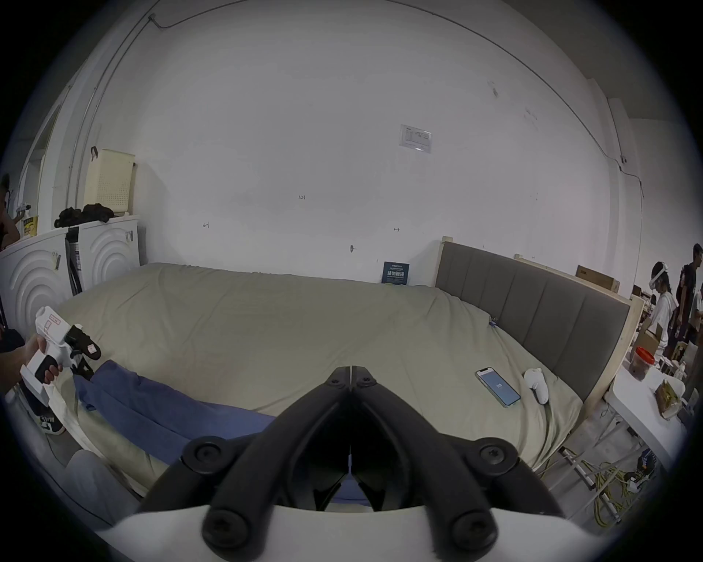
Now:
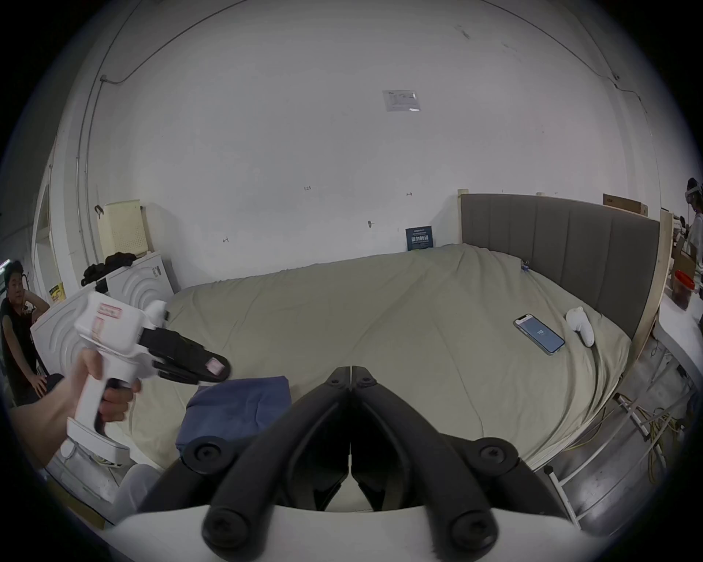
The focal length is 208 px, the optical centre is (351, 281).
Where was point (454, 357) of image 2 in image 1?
[418, 396]
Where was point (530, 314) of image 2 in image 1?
[491, 368]
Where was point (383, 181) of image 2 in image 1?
[376, 211]
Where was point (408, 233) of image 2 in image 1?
[386, 266]
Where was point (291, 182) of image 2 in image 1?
[288, 186]
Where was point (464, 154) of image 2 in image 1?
[457, 205]
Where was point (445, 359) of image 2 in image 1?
[410, 397]
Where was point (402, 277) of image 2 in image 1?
[375, 309]
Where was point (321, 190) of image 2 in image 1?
[314, 203]
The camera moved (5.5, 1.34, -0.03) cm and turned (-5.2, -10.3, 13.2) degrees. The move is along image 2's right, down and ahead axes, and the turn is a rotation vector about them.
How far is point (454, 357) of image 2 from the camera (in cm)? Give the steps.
Same point in image 1: (418, 396)
Lens distortion: too large to triangulate
Estimated depth ≈ 38.8 cm
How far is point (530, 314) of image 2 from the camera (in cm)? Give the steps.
Same point in image 1: (491, 368)
Lens distortion: too large to triangulate
Estimated depth ≈ 42.6 cm
